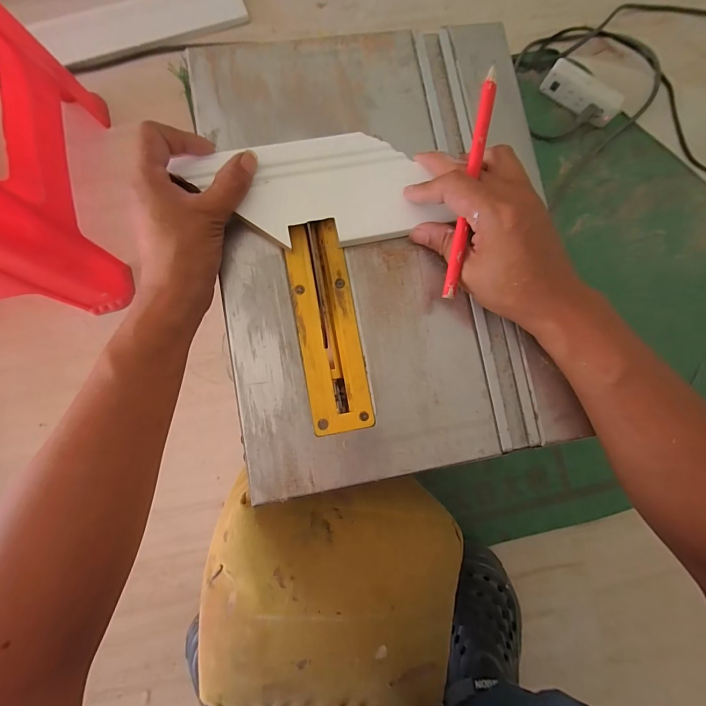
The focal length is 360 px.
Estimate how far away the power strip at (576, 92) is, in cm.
62.4
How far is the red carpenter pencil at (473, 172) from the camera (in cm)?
27.1
